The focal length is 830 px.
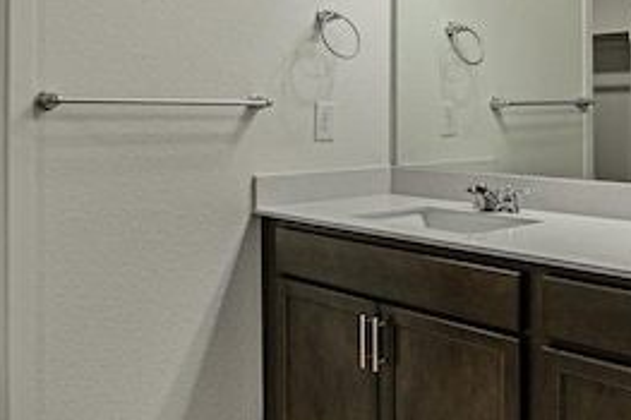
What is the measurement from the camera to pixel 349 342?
2288 mm

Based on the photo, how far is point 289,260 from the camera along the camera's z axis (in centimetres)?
248

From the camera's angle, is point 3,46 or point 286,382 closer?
point 3,46

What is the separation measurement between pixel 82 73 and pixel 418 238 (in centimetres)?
96

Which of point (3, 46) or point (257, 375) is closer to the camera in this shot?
point (3, 46)

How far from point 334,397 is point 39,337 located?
31.2 inches

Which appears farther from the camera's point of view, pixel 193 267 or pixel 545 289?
pixel 193 267

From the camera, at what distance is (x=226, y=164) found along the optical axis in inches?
97.7

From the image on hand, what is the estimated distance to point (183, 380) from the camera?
2467 millimetres

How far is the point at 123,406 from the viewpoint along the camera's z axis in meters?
2.35

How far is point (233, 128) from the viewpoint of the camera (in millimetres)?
2484

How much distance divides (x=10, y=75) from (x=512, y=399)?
4.60 ft

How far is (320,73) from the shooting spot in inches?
105

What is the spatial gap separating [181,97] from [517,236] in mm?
1014

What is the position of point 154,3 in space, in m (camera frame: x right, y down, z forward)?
(-0.44, -0.57, 2.28)

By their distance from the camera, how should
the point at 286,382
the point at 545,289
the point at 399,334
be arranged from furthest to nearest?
1. the point at 286,382
2. the point at 399,334
3. the point at 545,289

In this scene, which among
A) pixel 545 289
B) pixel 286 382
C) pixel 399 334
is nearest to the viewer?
pixel 545 289

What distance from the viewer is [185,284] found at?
2.43 meters

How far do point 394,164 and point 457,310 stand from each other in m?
1.02

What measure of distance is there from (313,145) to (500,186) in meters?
0.61

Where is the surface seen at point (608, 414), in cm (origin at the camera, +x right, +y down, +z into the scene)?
(58, 40, 167)

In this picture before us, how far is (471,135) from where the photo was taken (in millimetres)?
2697

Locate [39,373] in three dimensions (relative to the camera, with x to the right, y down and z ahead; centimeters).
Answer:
(-69, 40, 219)
